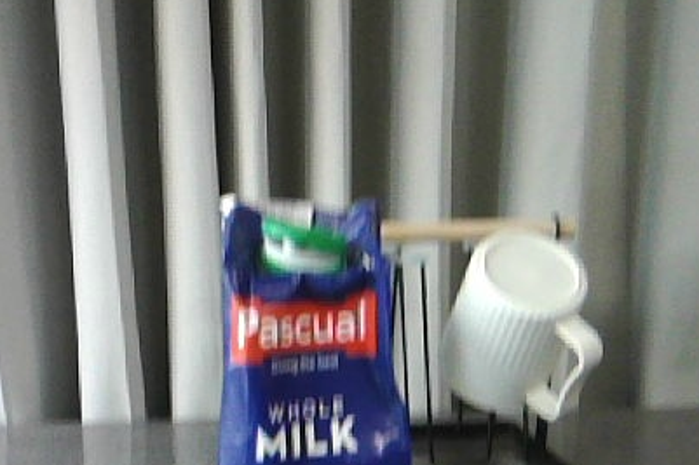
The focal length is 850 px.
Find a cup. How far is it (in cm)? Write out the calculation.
Pixel: (515, 331)
Endpoints: (497, 411), (559, 245)
Apparent size = sqrt((559 - 497)^2 + (411 - 245)^2) = 177 px
Actual size ≈ 12.0 cm
Depth = focal length * actual size / apparent size = 850 * 12.0 / 177 = 57.6 cm
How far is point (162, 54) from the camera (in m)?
0.708
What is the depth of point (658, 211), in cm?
77.4
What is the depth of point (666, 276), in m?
0.785
